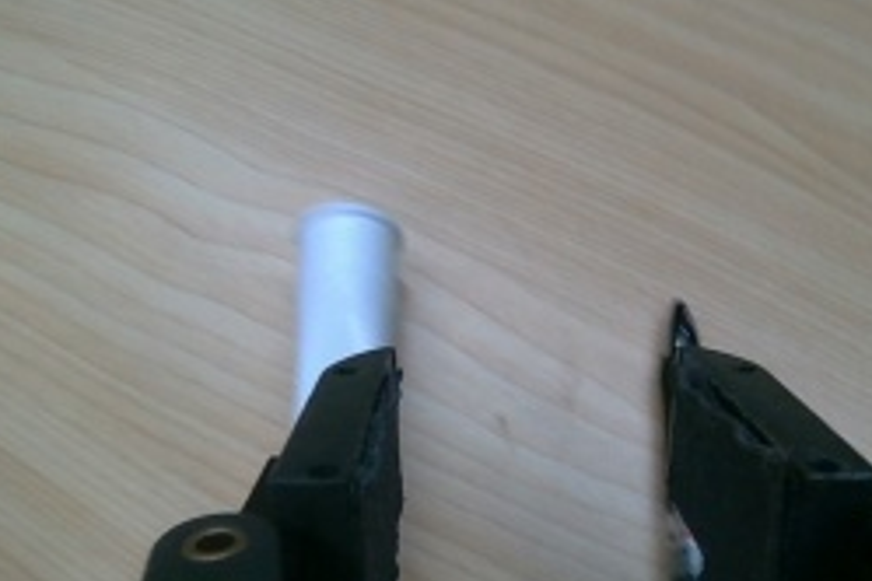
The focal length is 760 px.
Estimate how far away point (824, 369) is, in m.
0.195
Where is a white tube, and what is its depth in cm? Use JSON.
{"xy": [348, 285], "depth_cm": 17.3}
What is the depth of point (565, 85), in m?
0.236
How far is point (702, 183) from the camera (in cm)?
22.1
